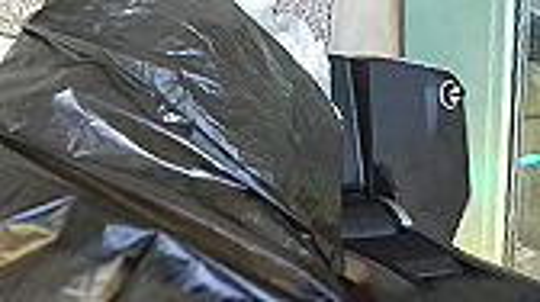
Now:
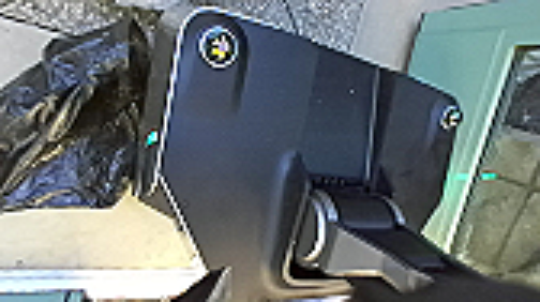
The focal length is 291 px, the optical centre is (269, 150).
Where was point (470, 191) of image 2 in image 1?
[509, 179]
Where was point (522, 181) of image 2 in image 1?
out of view
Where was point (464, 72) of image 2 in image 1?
[459, 46]
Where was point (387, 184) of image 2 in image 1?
[387, 184]
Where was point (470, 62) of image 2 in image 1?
[463, 33]
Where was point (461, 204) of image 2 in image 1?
[504, 196]
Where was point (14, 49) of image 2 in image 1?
out of view
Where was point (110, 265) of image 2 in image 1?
out of view
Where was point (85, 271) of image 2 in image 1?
out of view
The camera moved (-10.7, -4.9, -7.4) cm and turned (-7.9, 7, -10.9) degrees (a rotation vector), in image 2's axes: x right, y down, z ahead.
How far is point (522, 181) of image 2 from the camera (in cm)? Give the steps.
Same point in image 1: out of view, so can't triangulate
Estimated depth ≈ 82.8 cm
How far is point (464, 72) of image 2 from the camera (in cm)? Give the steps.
Same point in image 1: (459, 46)
Lens distortion: small
Corrected for the turn = (459, 46) rotated by (7.9, -7, 10.9) degrees = (439, 43)
Parallax in y = 43 - 72 = -29 px
Pixels from centre = 43 - 150 = -107 px
Depth = (focal length · move down - pixels from centre · move ahead) / parallax = (291 · (-4.9) - (-107) · (-7.4)) / (-29) = (-1425.9 - 791.8) / (-29) = -2217.7 / (-29) = 76.5 cm
